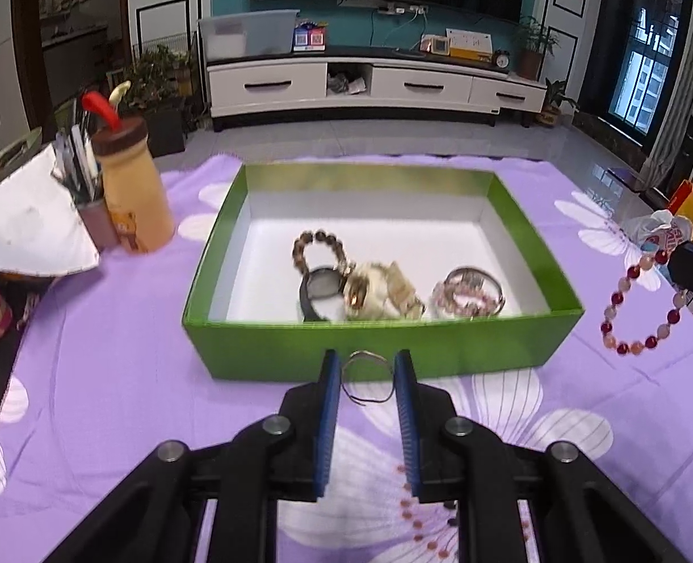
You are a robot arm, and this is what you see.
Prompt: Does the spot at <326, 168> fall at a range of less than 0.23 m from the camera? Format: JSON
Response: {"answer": false}

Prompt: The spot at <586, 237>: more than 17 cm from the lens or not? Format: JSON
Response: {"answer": true}

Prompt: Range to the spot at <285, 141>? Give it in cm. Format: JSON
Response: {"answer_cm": 157.9}

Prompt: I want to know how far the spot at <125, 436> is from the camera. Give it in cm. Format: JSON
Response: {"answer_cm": 20.5}

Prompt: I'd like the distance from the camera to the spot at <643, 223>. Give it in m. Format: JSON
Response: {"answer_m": 0.797}

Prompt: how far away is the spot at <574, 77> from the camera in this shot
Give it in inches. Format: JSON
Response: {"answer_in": 76.8}

